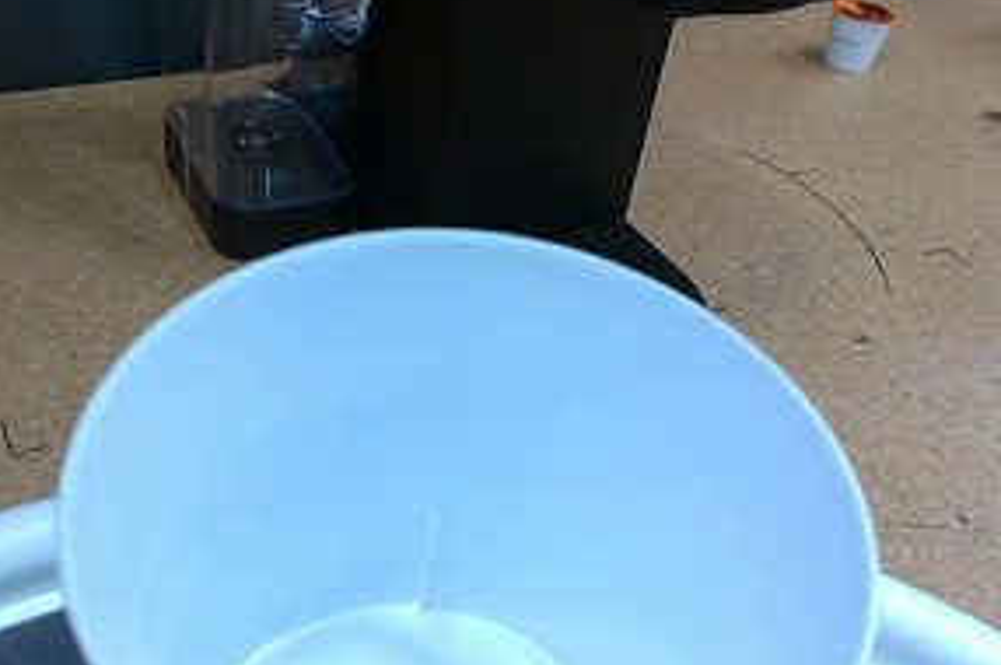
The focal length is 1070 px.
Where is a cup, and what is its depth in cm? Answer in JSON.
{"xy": [862, 22], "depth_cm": 80.3}
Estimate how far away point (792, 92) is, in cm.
78.9
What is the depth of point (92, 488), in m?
0.096
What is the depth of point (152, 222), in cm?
56.6
